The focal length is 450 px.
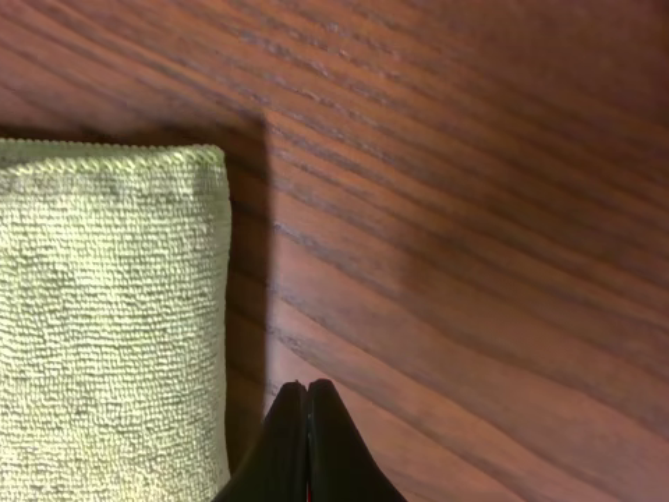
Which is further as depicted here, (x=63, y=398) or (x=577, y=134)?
(x=577, y=134)

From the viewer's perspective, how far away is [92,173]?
103 millimetres

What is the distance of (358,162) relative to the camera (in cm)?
13.4

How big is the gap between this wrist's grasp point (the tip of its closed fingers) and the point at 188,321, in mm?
39

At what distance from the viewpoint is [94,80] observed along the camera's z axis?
134 mm

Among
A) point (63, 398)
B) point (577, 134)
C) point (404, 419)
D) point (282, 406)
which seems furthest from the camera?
point (404, 419)

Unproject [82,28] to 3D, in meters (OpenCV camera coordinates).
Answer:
(-0.077, -0.068, 0.131)

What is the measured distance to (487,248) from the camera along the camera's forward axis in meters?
0.137

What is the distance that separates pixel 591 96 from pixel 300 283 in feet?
0.320

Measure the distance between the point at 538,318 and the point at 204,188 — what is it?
105 mm

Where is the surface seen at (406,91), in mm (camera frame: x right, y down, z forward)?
(20, -45, 130)

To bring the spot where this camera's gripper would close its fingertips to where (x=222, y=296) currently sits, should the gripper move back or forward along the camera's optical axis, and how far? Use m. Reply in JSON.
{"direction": "forward", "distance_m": 0.029}

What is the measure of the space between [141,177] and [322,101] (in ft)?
0.187

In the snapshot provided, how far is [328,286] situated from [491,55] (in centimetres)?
8.1

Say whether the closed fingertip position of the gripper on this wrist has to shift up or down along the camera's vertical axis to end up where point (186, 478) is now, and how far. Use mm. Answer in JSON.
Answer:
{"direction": "down", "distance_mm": 27}

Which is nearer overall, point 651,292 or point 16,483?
point 16,483

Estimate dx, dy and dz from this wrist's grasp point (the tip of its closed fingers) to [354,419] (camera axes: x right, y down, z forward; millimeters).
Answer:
(14, 21, 56)

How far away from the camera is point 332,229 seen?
0.139 meters

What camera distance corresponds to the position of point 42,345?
10.7 centimetres

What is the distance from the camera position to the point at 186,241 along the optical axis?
4.33 inches

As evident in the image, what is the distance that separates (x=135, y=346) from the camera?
0.361ft

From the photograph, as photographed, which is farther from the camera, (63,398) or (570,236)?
(570,236)

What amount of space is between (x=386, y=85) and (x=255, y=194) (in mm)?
50

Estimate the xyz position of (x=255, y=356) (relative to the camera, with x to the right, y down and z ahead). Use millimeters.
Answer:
(-26, 35, 149)

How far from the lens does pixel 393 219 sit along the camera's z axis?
13.7 cm

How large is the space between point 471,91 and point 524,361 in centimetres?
8.3

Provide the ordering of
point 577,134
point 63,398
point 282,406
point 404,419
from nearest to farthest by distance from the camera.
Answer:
point 282,406 → point 63,398 → point 577,134 → point 404,419
